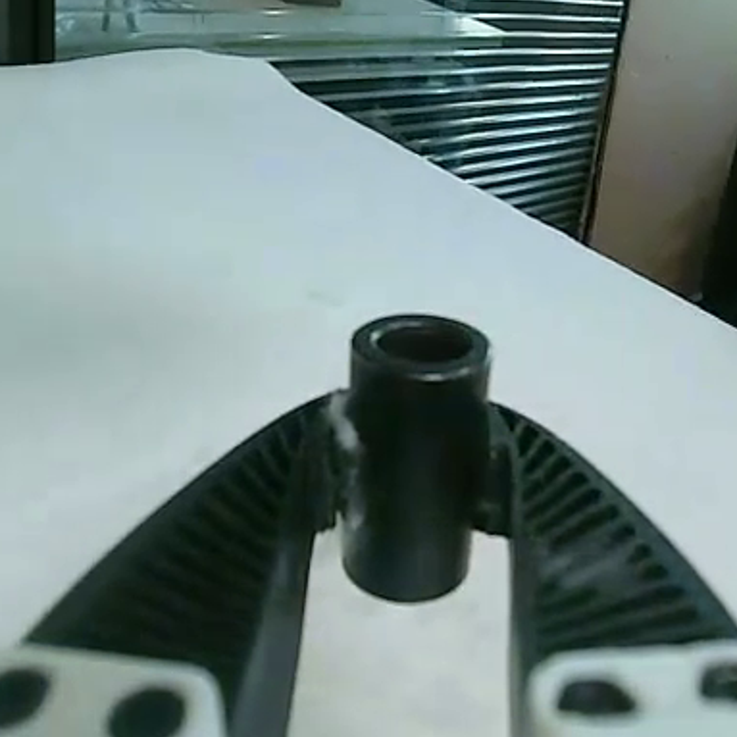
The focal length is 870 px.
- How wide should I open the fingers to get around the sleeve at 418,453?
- 0.021 metres
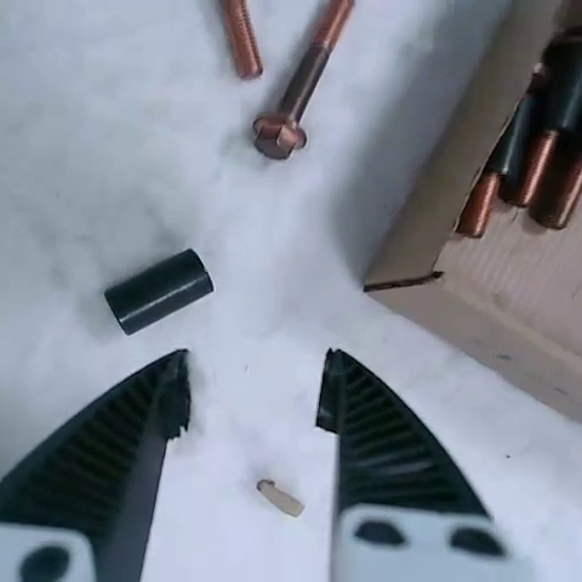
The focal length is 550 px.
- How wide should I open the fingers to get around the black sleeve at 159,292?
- 0.017 metres
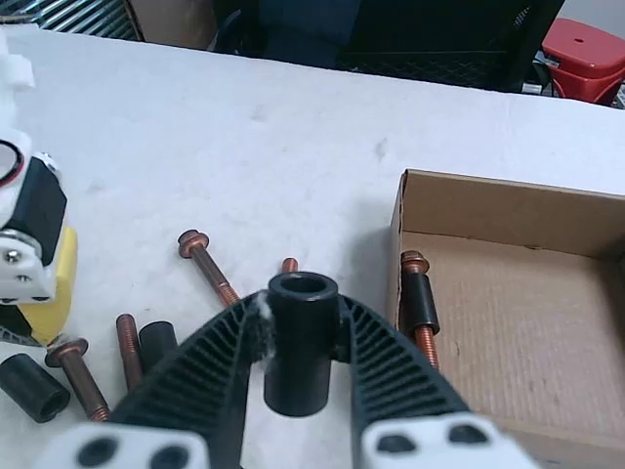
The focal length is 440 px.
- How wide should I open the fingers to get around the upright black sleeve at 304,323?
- 0.017 metres
